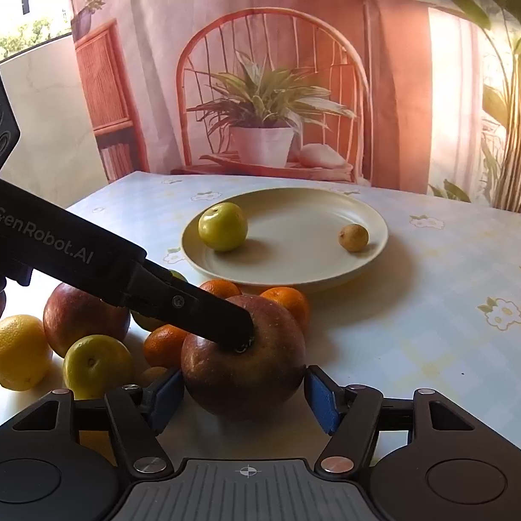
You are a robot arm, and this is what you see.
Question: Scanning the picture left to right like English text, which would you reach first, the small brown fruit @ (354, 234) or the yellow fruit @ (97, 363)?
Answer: the yellow fruit

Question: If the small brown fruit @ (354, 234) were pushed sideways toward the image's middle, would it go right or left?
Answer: left

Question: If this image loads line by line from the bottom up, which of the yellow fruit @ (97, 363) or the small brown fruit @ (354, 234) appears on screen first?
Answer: the yellow fruit

